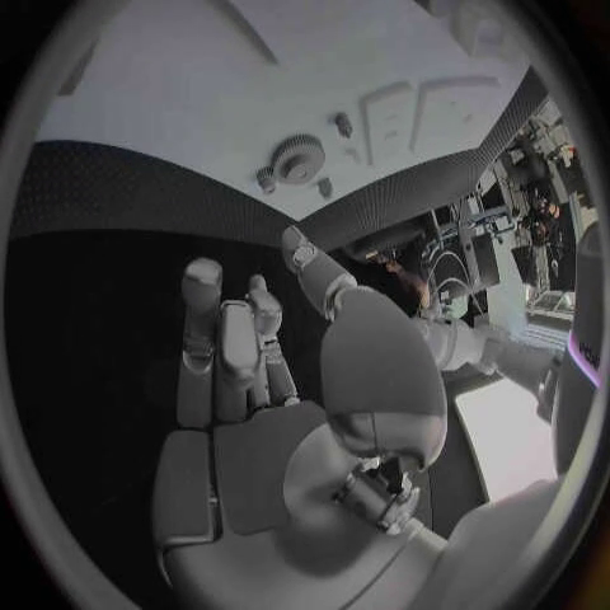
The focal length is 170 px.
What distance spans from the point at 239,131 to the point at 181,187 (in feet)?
0.288

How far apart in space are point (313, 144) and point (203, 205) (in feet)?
0.503

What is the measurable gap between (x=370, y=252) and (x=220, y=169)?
1.626 meters

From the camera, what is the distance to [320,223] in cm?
41.4

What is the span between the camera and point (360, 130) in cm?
14.5

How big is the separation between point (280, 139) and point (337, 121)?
2.28 inches

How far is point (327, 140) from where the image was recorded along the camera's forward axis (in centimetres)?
15.5

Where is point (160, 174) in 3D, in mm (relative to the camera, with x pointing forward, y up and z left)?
(117, 103, 138)

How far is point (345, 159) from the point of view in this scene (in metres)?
0.193

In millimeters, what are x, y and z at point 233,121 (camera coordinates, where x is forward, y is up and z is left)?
(103, 120, 55)

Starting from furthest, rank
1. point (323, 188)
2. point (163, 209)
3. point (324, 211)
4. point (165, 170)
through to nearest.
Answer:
point (324, 211)
point (323, 188)
point (163, 209)
point (165, 170)

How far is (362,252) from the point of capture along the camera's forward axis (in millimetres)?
1509

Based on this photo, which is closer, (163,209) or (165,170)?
(165,170)

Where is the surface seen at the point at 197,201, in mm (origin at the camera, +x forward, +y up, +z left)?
(183, 107, 132)

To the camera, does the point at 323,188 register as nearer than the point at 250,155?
No

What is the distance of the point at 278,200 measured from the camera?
25.1cm

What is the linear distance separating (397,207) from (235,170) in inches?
18.23

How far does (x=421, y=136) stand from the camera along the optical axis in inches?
5.99

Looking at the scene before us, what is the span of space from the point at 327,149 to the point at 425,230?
148.4 cm

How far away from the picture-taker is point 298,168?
16.1 centimetres

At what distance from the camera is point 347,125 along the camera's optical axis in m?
0.124

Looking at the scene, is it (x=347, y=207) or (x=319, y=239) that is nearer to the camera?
(x=347, y=207)

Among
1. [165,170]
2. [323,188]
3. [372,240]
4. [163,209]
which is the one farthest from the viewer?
[372,240]
